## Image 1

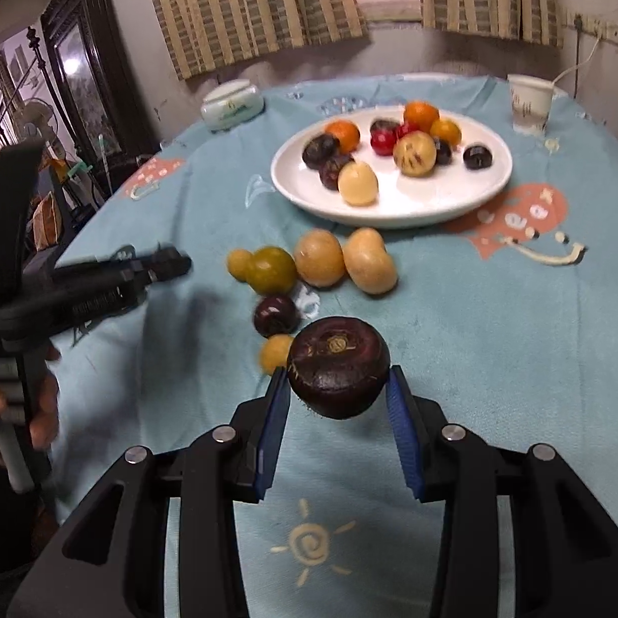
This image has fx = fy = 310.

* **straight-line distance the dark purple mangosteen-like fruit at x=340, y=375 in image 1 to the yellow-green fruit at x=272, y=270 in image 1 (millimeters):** 129
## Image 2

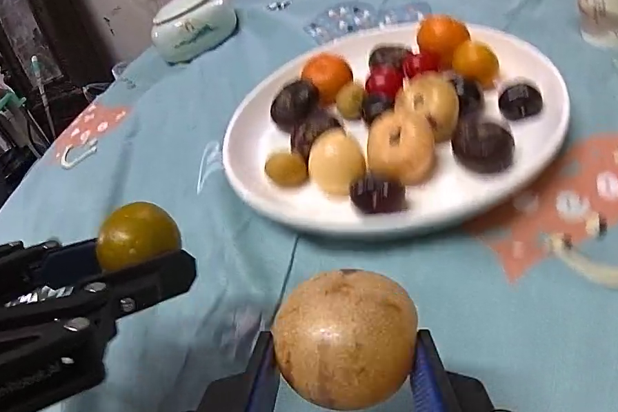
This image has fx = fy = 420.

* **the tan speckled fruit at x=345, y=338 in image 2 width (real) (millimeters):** 38
